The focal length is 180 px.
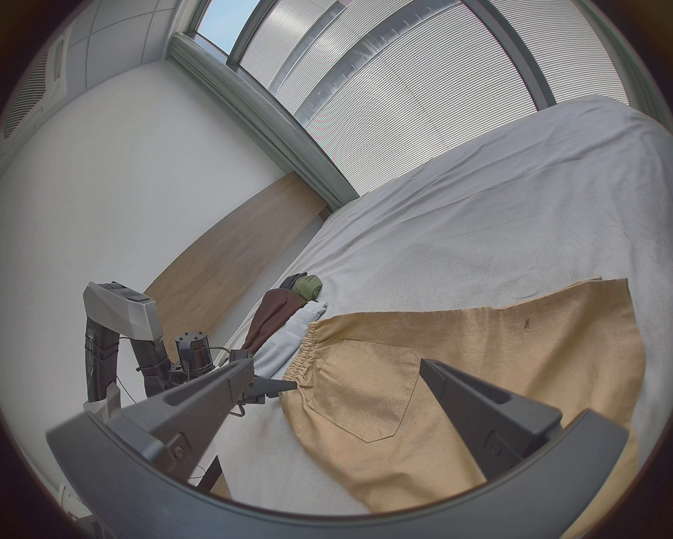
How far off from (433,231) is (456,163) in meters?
0.454

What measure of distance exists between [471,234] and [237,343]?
83.3cm

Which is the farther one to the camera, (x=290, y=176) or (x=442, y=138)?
(x=290, y=176)

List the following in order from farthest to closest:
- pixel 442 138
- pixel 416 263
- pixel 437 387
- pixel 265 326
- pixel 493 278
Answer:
pixel 442 138 → pixel 265 326 → pixel 416 263 → pixel 493 278 → pixel 437 387

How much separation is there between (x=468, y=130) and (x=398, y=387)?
125.5 centimetres

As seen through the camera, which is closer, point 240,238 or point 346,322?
point 346,322

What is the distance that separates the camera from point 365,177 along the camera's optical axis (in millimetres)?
1231

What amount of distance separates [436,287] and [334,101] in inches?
51.43

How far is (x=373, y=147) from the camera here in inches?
41.55

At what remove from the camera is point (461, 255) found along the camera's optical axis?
0.268m

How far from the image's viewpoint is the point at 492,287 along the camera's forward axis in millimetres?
191

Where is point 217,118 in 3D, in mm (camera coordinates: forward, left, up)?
(1016, 938, 1201)

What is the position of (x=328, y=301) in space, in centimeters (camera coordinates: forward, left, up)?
(47.3, 1.8, -8.2)

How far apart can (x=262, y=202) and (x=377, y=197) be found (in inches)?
28.66

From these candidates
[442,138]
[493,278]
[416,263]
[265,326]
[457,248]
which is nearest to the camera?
[493,278]

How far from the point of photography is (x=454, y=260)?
0.272m

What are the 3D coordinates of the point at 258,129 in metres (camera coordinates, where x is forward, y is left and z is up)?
(1.100, 0.585, 1.059)

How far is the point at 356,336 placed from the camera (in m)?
0.278

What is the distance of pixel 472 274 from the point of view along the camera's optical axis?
0.228 metres

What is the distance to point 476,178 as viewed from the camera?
391 millimetres

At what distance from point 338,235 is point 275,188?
69.3cm

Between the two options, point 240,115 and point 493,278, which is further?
point 240,115

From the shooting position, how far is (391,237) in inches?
18.98
